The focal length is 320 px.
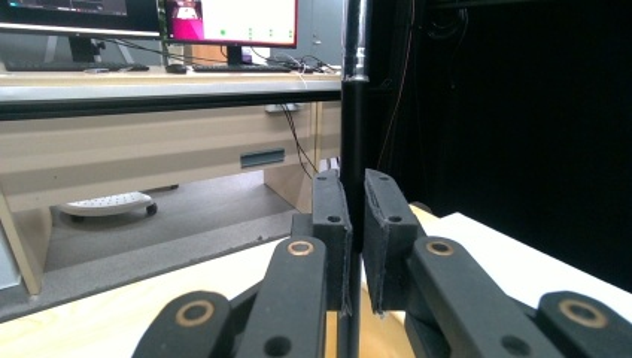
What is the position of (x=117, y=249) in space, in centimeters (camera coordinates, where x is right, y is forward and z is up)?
(-89.6, 144.0, -31.8)

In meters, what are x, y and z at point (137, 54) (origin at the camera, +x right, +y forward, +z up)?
(-0.963, 1.729, 0.670)

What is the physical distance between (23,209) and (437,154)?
158.3cm

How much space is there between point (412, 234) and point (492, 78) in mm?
1299

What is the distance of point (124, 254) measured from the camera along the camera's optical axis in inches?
55.89

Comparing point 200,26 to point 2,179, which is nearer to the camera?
point 2,179

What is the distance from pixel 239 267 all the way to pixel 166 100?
0.695 metres

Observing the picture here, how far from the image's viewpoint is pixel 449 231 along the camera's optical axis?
0.442 metres

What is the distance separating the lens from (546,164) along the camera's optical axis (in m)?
1.055

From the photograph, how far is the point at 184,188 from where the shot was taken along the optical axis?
2079 mm

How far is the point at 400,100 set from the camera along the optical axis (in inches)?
51.44

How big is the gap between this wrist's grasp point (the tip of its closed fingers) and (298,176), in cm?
165.1

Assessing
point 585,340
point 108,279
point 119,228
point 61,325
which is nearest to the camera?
point 585,340

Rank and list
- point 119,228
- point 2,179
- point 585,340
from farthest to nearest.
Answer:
point 119,228 → point 2,179 → point 585,340

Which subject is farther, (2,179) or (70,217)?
(70,217)

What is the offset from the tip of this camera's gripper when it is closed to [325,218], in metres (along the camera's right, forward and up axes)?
(-0.007, -0.032, -0.003)

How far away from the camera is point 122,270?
4.318 ft

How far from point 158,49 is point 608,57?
183.9cm

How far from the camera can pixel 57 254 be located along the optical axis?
54.82 inches

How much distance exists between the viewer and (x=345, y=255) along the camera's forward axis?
8.0 centimetres

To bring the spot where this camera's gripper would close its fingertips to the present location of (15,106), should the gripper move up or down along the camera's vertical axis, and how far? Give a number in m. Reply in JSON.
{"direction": "up", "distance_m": 0.172}

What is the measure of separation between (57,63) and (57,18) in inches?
6.63

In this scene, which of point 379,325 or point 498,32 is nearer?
point 379,325

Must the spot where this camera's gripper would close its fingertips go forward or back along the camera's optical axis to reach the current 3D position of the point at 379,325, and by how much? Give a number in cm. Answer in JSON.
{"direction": "forward", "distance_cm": 5.5}

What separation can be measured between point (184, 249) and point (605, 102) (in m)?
1.614

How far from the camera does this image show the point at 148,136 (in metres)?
1.197

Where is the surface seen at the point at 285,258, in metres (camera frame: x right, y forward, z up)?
(-0.007, 0.068, -0.017)
